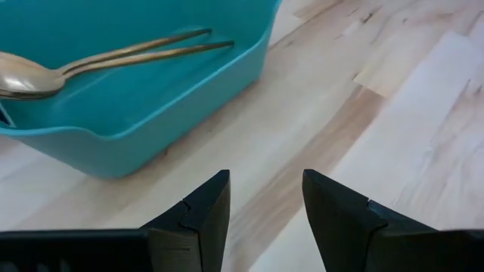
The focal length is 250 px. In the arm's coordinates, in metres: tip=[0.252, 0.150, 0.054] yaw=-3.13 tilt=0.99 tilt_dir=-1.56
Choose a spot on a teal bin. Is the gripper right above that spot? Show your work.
Teal bin: at (123, 109)
Going straight down, the gripper lands at: (260, 224)
Error right in the picture ≈ -0.118 m
Error up in the picture ≈ 0.100 m
Picture right, in the arm's axes = (cos(yaw), sin(yaw)) = (cos(-3.13), sin(-3.13)) = (-1.000, -0.012)
Picture up, in the arm's axes = (-sin(yaw), cos(yaw)) = (0.012, -1.000)
Move = error right × picture right + error up × picture up = -0.118 × (-1.000, -0.012) + 0.100 × (0.012, -1.000) = (0.119, -0.099) m
Target = tip + move = (0.252, 0.150) + (0.119, -0.099) = (0.371, 0.051) m
Distance to move = √(0.119² + (-0.099)²) = 0.155 m
Lined up (within 0.02 m)? 0.155 ≥ 0.02, so no
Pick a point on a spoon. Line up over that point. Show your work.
Spoon: at (31, 81)
Going straight down, the gripper lands at: (260, 224)
Error right in the picture ≈ -0.128 m
Error up in the picture ≈ 0.055 m
Picture right, in the arm's axes = (cos(yaw), sin(yaw)) = (cos(-3.13), sin(-3.13)) = (-1.000, -0.012)
Picture up, in the arm's axes = (-sin(yaw), cos(yaw)) = (0.012, -1.000)
Move = error right × picture right + error up × picture up = -0.128 × (-1.000, -0.012) + 0.055 × (0.012, -1.000) = (0.129, -0.053) m
Target = tip + move = (0.252, 0.150) + (0.129, -0.053) = (0.381, 0.097) m
Distance to move = √(0.129² + (-0.053)²) = 0.139 m
Lined up before moving (within 0.02 m)? 0.139 ≥ 0.02, so no
